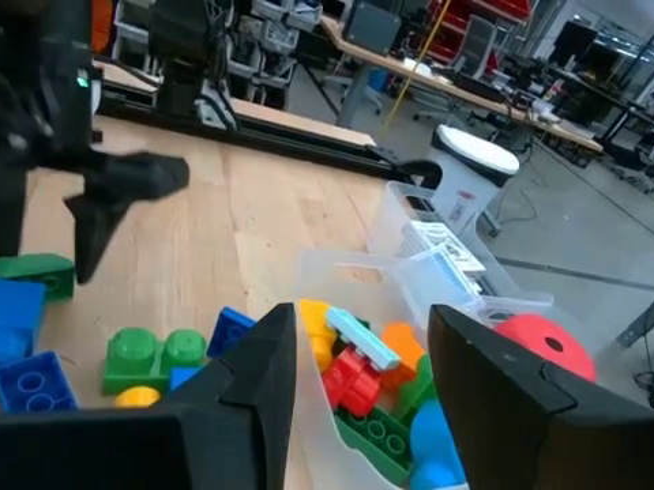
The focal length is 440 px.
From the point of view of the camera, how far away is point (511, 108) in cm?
246.0

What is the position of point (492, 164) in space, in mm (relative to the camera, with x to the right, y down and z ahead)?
(806, -395, 2143)

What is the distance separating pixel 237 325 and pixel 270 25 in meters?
1.97

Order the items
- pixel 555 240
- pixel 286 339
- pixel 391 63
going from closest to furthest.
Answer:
pixel 286 339 < pixel 391 63 < pixel 555 240

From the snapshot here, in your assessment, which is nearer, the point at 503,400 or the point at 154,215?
the point at 503,400

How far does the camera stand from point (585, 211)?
4.25 meters

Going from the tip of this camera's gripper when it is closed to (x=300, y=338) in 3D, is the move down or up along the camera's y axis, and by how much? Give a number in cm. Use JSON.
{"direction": "down", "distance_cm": 5.2}

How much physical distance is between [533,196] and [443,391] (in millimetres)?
4432

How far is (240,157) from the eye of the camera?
0.61 meters

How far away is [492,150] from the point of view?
2305 millimetres

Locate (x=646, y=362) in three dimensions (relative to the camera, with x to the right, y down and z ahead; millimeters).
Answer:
(1759, 649, 2398)

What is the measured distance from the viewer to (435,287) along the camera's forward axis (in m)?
0.44

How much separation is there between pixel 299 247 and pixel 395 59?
2.12 metres

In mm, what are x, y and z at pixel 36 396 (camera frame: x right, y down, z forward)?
(-158, 82, 236)

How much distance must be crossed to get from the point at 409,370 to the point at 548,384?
29.1 cm

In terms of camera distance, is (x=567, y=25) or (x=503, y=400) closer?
(x=503, y=400)

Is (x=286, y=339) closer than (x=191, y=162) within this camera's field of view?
Yes

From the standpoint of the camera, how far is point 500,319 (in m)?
0.42

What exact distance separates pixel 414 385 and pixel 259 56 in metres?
2.01

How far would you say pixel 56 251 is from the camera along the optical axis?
356 millimetres

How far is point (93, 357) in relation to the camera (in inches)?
11.59

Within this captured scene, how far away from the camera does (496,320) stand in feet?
1.37

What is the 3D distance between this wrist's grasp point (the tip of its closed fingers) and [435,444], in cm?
21.7

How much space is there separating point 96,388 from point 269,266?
0.657 feet

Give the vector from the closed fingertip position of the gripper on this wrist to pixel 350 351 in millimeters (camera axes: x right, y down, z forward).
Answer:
(7, 60, 217)

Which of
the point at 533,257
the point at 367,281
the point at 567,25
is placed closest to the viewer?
the point at 367,281

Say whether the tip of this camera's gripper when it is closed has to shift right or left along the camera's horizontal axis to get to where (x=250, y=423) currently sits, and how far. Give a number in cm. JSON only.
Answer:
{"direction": "left", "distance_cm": 2.1}
